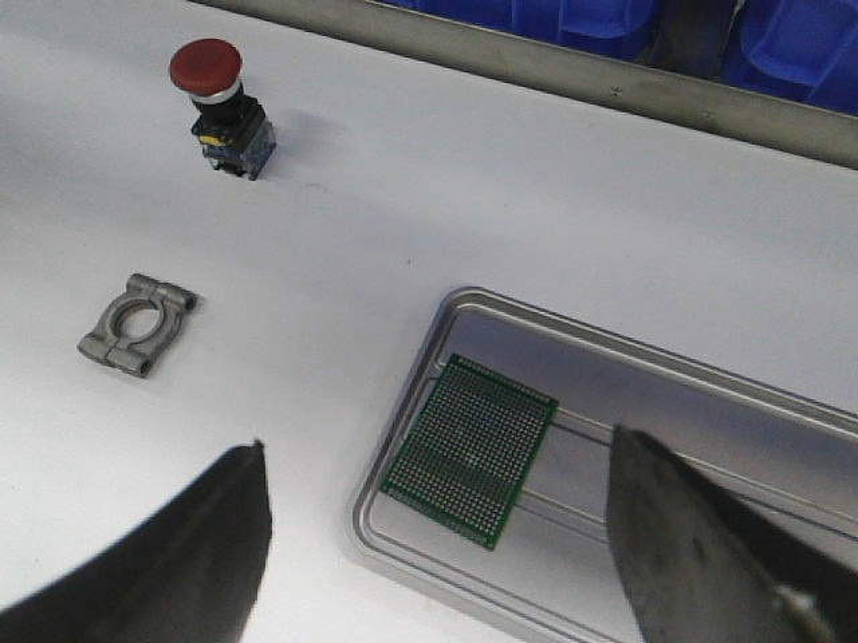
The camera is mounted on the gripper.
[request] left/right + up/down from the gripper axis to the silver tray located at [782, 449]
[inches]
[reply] Shift 6.5 in to the right and 4.1 in down.
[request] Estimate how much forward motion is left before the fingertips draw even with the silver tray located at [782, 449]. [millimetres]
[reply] Around 175 mm forward.
